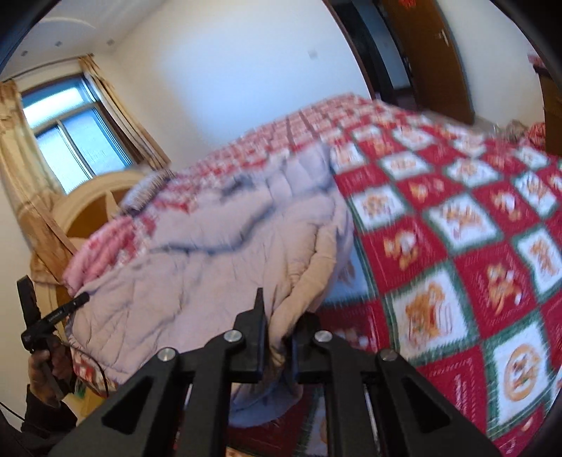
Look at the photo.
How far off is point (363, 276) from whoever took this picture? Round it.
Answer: 9 inches or so.
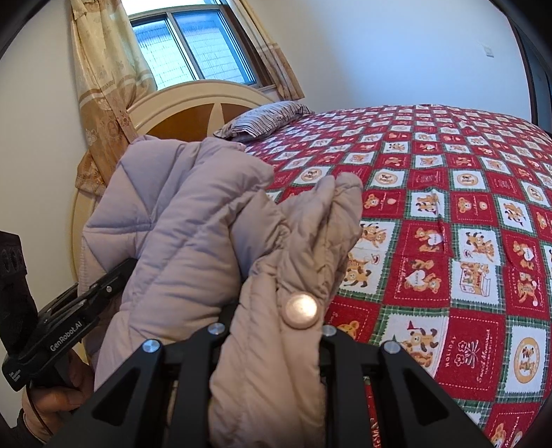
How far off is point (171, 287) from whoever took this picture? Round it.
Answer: 4 inches or so.
